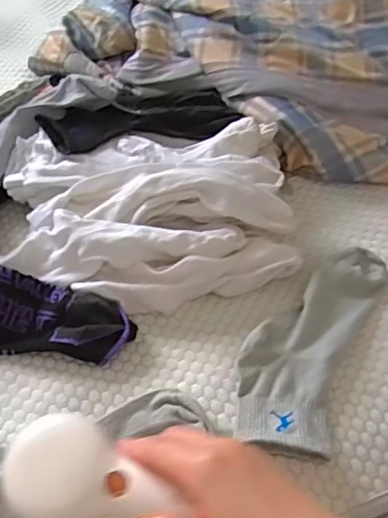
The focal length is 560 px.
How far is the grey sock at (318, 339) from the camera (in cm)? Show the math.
Endpoints: (350, 247), (283, 451)
Real size ≈ 18.8 cm
Size in the image = √((350 − 283)² + (451 − 247)²) = 215 px
Depth = focal length × real size ÷ size in the image = 560 × 18.8 ÷ 215 = 49.0 cm
